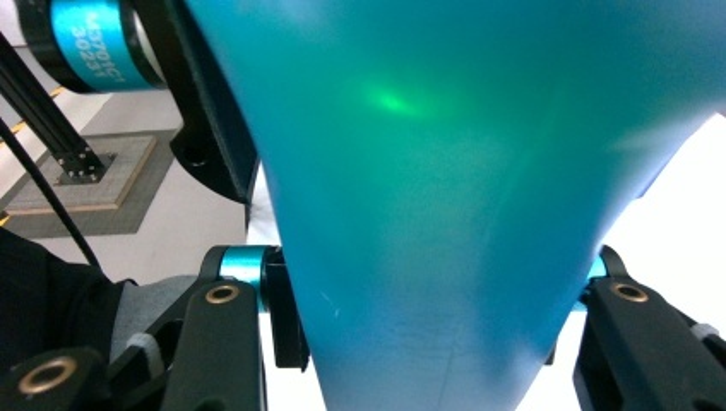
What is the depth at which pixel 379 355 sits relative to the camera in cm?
6.9

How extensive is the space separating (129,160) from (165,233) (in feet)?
1.697

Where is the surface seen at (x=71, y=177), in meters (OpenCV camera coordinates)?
(-1.211, -0.115, 1.534)

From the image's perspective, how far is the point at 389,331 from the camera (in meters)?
0.064

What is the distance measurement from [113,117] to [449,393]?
2.304 meters

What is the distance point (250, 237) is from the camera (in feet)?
1.183

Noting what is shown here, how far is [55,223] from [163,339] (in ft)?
5.833

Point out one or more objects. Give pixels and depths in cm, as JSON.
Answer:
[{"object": "bottle", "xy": [444, 172], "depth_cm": 4.4}]

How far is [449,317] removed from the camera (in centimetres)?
6.0

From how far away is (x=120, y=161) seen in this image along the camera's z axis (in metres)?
1.600

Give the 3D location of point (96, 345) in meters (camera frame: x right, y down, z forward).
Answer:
(-0.244, 0.129, 0.339)

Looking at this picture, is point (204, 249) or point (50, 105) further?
point (50, 105)

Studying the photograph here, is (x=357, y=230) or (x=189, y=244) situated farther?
(x=189, y=244)

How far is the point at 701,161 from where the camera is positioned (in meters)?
0.394

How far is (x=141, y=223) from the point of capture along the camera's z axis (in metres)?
1.359

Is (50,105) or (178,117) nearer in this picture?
(50,105)

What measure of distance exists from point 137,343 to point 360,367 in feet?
0.137

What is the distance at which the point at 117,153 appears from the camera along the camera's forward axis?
164.4 cm
